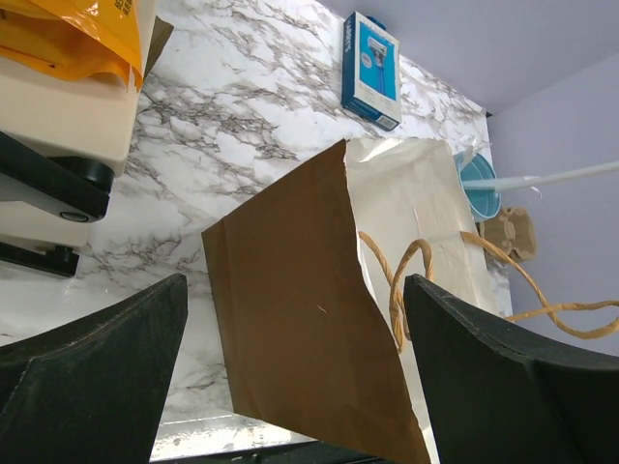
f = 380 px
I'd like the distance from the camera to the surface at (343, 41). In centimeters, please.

68 centimeters.

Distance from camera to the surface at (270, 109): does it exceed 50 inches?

No.

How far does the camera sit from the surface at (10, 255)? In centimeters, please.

29 centimeters.

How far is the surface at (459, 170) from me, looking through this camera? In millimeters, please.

518 millimeters.

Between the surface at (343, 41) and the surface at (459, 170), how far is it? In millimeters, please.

345 millimeters.

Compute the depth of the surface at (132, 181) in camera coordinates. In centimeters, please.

42 centimeters.

